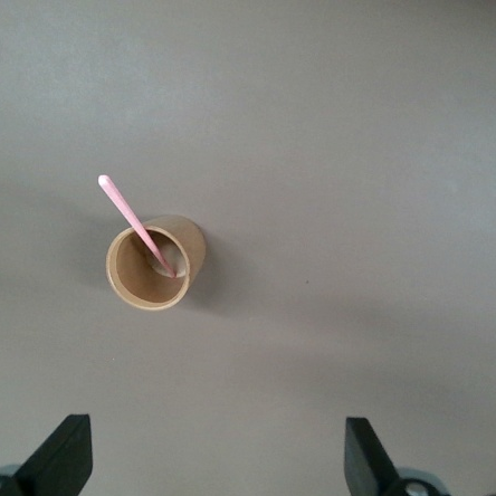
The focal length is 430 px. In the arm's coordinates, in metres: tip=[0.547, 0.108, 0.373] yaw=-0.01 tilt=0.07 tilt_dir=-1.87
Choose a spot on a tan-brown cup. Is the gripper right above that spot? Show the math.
Tan-brown cup: at (137, 282)
Where the gripper would land: (244, 264)
Error right in the picture ~ -0.111 m
Error up in the picture ~ -0.003 m
Picture right, in the arm's axes = (cos(yaw), sin(yaw)) = (cos(-0.01), sin(-0.01)) = (1.000, -0.010)
Picture up, in the arm's axes = (-sin(yaw), cos(yaw)) = (0.010, 1.000)
Move = error right * picture right + error up * picture up = -0.111 * (1.000, -0.010) + (-0.003) * (0.010, 1.000) = (-0.111, -0.002) m
Target = tip + move = (0.547, 0.108) + (-0.111, -0.002) = (0.436, 0.106) m
Distance to move = sqrt((-0.111)**2 + (-0.002)**2) = 0.111 m
Lined up (within 0.02 m)? 0.111 >= 0.02, so no
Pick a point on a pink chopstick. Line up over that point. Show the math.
Pink chopstick: at (110, 189)
Where the gripper would land: (244, 264)
Error right in the picture ~ -0.091 m
Error up in the picture ~ 0.092 m
Picture right, in the arm's axes = (cos(yaw), sin(yaw)) = (cos(-0.01), sin(-0.01)) = (1.000, -0.010)
Picture up, in the arm's axes = (-sin(yaw), cos(yaw)) = (0.010, 1.000)
Move = error right * picture right + error up * picture up = -0.091 * (1.000, -0.010) + 0.092 * (0.010, 1.000) = (-0.090, 0.093) m
Target = tip + move = (0.547, 0.108) + (-0.090, 0.093) = (0.457, 0.201) m
Distance to move = sqrt((-0.090)**2 + 0.093**2) = 0.129 m
Lined up before the move (within 0.02 m)? 0.129 >= 0.02, so no
